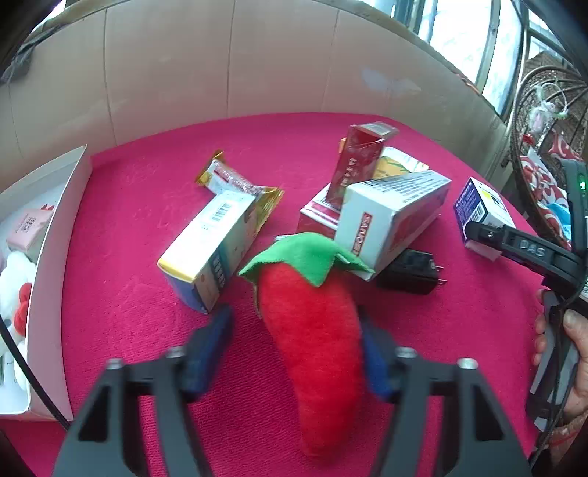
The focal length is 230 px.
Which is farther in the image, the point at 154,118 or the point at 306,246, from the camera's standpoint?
the point at 154,118

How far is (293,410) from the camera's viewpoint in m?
0.10

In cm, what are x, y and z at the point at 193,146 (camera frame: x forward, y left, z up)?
(26.1, 13.1, 13.8)

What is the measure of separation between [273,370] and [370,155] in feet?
0.43

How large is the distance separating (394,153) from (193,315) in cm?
29.4

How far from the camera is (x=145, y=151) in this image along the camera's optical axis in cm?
24.8

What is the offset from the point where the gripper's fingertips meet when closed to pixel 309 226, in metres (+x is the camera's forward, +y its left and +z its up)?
(0.015, -0.013, 0.050)

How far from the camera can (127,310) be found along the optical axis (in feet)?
0.39

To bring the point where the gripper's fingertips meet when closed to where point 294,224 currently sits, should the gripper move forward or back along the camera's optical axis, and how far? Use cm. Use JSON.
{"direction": "forward", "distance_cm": 5.4}

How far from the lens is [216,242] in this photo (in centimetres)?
11.5

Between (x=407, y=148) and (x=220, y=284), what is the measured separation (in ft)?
1.32

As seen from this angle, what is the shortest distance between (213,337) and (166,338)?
4.9 cm

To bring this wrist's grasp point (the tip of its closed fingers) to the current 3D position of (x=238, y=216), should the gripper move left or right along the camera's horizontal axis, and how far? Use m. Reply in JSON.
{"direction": "left", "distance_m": 0.031}

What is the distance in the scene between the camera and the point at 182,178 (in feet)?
0.69

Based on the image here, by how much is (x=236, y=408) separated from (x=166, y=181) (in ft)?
0.71

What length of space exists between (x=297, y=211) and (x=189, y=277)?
0.12 meters

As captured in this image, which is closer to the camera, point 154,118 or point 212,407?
point 212,407

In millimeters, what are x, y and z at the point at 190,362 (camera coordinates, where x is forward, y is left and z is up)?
(71, 37, -42)

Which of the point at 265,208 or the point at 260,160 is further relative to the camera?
the point at 260,160

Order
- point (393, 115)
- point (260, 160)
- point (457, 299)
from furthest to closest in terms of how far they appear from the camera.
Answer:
point (393, 115)
point (260, 160)
point (457, 299)

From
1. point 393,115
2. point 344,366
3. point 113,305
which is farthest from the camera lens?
point 393,115

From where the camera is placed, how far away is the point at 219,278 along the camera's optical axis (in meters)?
0.13

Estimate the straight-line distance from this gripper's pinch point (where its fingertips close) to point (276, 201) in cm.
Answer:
8.7

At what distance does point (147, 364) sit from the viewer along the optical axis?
65 mm

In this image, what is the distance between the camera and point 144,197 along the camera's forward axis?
7.33 inches

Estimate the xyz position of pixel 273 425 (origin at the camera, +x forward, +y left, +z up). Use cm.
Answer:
(9.0, 0.9, -9.1)

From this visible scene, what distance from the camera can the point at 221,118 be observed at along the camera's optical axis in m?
0.33
